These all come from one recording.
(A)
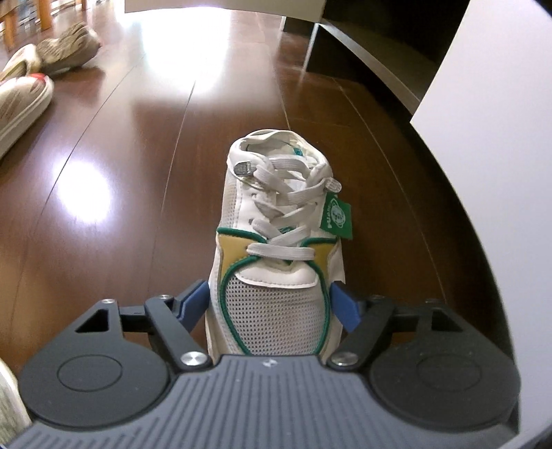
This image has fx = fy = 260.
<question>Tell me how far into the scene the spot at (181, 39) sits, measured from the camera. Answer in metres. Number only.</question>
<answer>0.480</answer>
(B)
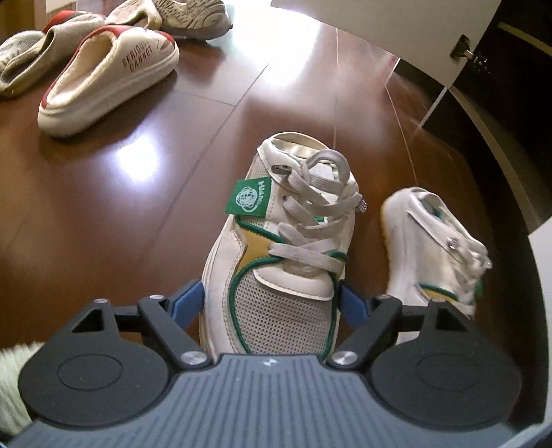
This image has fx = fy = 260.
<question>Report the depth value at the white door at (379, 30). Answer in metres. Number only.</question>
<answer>0.333</answer>
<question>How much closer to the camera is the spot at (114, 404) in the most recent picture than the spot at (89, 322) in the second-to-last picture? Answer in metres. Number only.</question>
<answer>0.031</answer>
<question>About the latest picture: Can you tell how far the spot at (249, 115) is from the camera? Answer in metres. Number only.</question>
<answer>0.309</answer>
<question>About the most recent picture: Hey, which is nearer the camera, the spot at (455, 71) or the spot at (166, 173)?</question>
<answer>spot at (166, 173)</answer>
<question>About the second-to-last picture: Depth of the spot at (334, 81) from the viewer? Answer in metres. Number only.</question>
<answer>0.452</answer>
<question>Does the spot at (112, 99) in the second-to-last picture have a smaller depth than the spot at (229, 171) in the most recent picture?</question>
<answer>no</answer>
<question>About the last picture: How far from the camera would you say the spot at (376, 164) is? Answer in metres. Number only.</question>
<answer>0.324</answer>
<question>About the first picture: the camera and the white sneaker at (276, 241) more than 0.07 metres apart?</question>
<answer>yes</answer>
